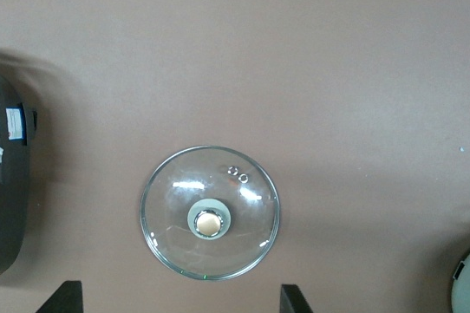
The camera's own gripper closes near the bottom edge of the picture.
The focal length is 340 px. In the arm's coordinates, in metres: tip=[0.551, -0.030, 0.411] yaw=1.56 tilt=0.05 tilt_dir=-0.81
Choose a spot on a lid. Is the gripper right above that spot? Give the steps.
Lid: pixel (211, 202)
Going straight down, the gripper lands at: (205, 181)
Error right in the image ≈ 0.009 m
Error up in the image ≈ -0.031 m
Image right, in the arm's axes = (cos(yaw), sin(yaw)) = (cos(1.56), sin(1.56)) = (0.011, 1.000)
Image up, in the arm's axes = (-sin(yaw), cos(yaw)) = (-1.000, 0.011)
Move = error right * image right + error up * image up = 0.009 * (0.011, 1.000) + (-0.031) * (-1.000, 0.011) = (0.031, 0.009) m
Target = tip + move = (0.551, -0.030) + (0.031, 0.009) = (0.582, -0.021) m
Length of the move = sqrt(0.031^2 + 0.009^2) = 0.032 m
Lined up (within 0.02 m)? 0.032 >= 0.02, so no
